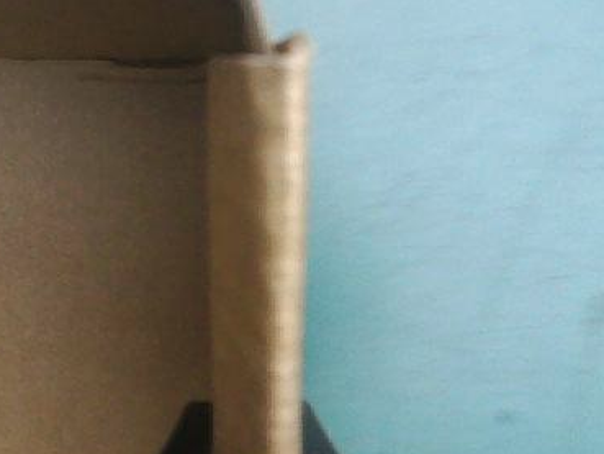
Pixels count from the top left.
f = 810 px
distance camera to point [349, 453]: 23.8cm.
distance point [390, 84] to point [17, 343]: 12.1cm.
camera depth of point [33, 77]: 16.3cm.
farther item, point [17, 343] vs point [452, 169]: Point [452, 169].
